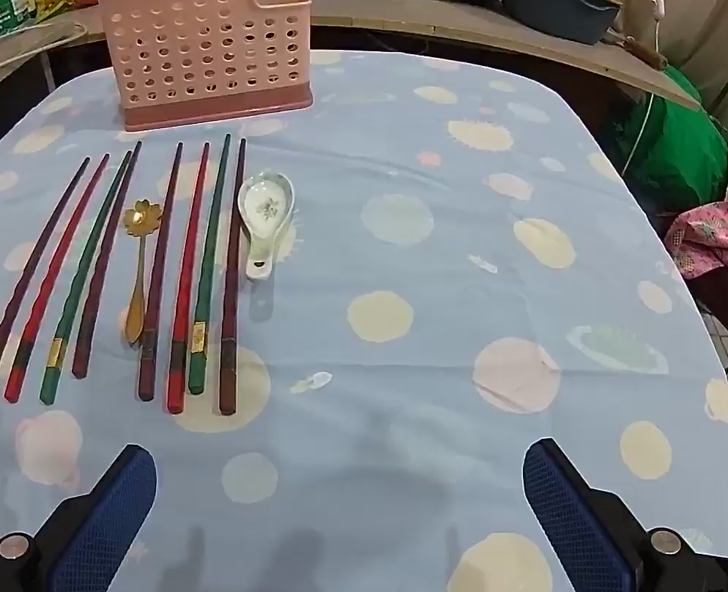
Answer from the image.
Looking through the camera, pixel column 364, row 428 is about 20.4 cm away.
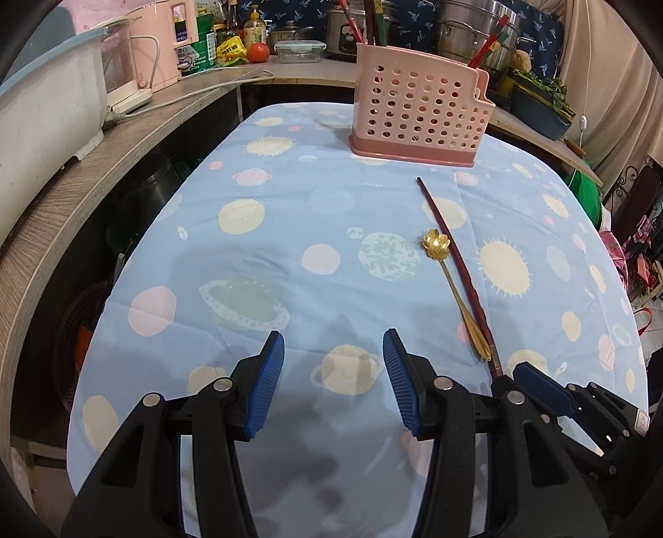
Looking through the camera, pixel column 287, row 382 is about 14.6 cm away.
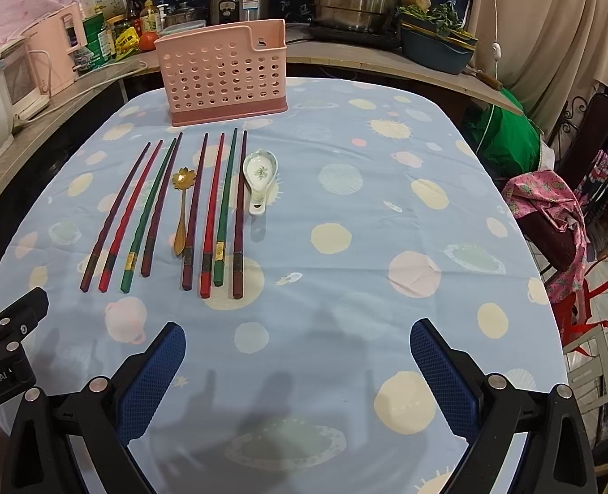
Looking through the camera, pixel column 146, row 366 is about 7.6 cm away.
